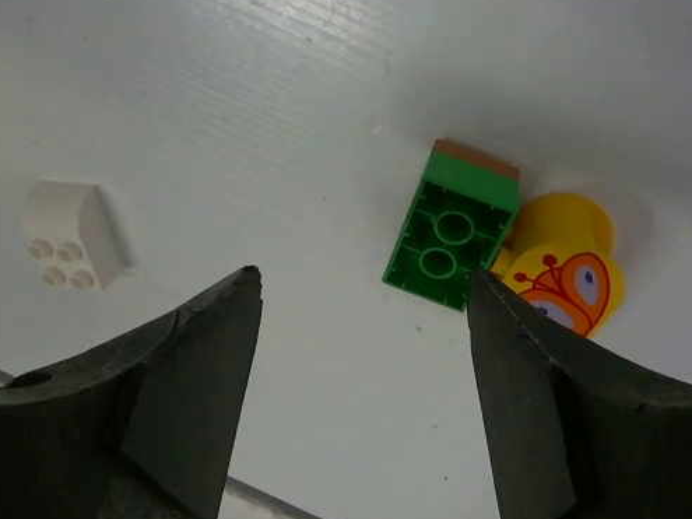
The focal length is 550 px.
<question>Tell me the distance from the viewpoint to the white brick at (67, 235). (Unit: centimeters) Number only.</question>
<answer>24.5</answer>
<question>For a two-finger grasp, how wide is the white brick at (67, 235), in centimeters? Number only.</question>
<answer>3.9</answer>
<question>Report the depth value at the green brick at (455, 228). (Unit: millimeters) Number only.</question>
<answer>185</answer>
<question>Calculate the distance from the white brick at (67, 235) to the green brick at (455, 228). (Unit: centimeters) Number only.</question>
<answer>17.6</answer>
